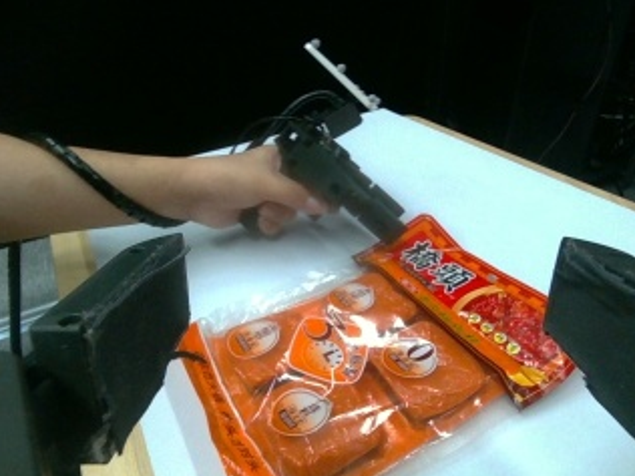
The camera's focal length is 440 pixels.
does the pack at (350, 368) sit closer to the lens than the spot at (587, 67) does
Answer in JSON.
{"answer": true}

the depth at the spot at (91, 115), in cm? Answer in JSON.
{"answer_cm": 106.9}

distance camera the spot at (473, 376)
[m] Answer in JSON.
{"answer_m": 0.271}

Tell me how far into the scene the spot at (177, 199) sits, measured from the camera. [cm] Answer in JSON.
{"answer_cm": 38.6}

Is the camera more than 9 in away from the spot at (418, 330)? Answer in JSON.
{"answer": true}

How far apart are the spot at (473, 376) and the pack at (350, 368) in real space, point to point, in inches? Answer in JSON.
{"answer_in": 3.0}

